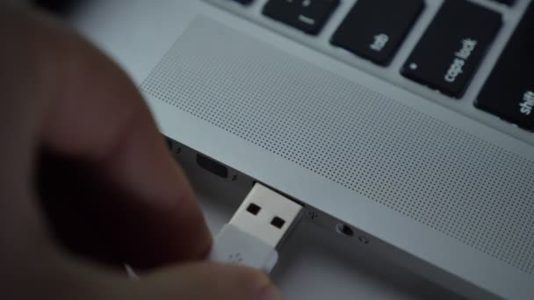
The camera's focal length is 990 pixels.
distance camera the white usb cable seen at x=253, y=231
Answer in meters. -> 0.211
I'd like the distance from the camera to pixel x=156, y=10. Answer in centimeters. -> 25.1
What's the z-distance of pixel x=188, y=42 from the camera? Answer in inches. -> 9.6
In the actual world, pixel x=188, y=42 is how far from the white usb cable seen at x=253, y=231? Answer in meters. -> 0.057
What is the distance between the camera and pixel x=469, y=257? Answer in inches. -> 8.3
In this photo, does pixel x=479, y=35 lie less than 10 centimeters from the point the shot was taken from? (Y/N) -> N
